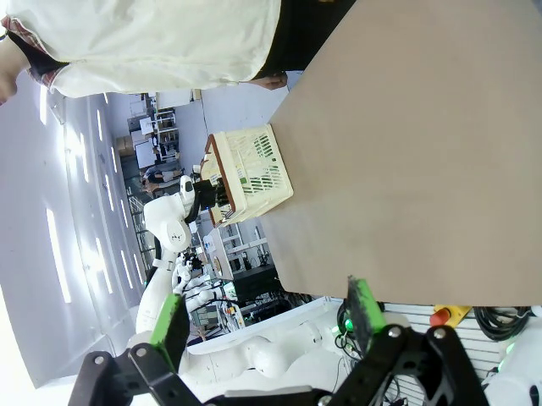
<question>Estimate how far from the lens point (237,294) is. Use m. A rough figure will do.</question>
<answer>3.1</answer>
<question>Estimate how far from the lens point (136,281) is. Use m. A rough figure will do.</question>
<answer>5.3</answer>
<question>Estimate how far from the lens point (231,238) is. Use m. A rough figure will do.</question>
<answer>4.6</answer>
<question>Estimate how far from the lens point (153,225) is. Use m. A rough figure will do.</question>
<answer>0.9</answer>
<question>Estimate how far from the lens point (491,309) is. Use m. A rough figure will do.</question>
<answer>0.5</answer>
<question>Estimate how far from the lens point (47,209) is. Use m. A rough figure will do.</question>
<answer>2.8</answer>
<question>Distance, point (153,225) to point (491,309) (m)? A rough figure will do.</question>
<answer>0.9</answer>
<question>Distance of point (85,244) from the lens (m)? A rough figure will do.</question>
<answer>3.9</answer>
